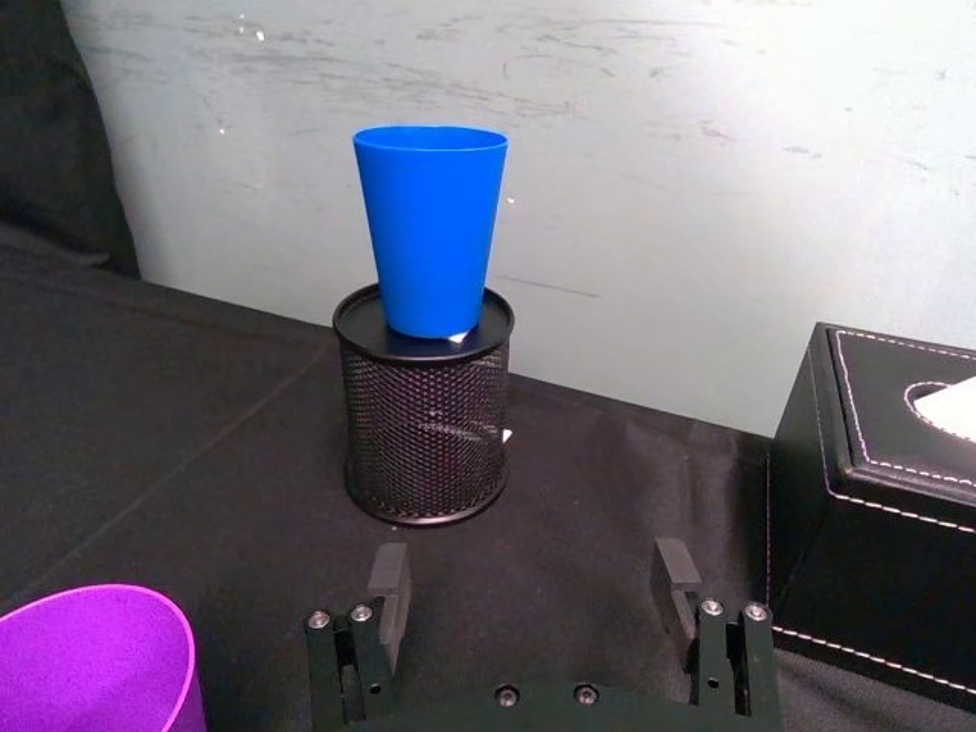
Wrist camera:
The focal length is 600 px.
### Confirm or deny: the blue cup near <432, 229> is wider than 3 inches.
no

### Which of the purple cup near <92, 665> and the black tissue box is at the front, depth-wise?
purple cup

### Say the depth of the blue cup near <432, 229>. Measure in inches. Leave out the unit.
9.2

